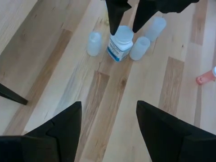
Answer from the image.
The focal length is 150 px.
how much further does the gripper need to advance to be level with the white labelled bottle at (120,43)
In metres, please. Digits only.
0.229
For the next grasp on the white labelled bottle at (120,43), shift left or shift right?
right
